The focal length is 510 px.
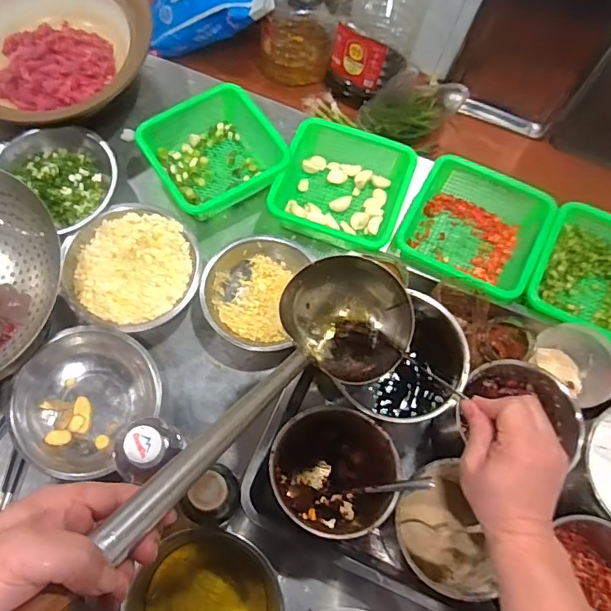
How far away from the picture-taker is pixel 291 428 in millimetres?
553

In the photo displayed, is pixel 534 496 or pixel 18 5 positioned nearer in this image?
pixel 534 496

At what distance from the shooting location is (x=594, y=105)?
6.665ft

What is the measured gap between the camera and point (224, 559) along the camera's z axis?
1.784 feet

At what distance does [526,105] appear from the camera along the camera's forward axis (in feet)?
6.836

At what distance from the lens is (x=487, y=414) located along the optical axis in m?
0.457

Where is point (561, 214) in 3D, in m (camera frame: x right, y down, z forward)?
(0.334, -0.114, 0.761)

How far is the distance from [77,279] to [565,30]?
6.045 feet

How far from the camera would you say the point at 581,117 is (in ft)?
6.812

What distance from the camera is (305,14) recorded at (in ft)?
6.888

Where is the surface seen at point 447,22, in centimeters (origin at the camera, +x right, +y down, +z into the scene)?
(46.0, -95.7, 196.6)

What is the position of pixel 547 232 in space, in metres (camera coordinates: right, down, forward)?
(0.314, -0.090, 0.751)

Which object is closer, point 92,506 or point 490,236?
point 92,506

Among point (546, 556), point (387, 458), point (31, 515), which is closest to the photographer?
point (31, 515)

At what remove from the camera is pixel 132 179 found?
2.524 feet

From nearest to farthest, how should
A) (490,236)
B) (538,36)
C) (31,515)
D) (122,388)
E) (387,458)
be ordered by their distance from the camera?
(31,515) < (387,458) < (122,388) < (490,236) < (538,36)

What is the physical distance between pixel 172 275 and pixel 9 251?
0.215m

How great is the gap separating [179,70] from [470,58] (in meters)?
1.460

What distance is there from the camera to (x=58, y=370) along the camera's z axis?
60.8 cm

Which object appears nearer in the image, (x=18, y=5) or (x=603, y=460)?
(x=603, y=460)

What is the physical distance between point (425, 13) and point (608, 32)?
0.562m

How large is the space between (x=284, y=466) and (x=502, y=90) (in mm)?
1891

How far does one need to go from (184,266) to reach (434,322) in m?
0.331
